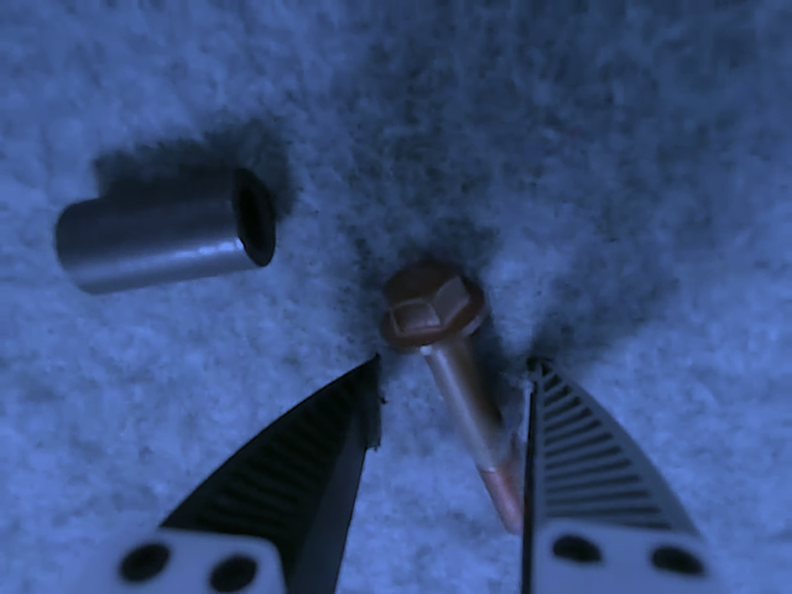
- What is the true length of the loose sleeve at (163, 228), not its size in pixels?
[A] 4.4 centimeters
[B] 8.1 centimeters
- [A]
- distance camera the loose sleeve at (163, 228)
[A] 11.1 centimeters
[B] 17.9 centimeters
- [A]
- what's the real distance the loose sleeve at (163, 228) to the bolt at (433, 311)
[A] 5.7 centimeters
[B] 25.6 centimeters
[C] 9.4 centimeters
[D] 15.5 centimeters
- [A]
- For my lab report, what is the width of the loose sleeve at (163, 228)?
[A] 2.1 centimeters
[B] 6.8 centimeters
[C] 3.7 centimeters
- [A]
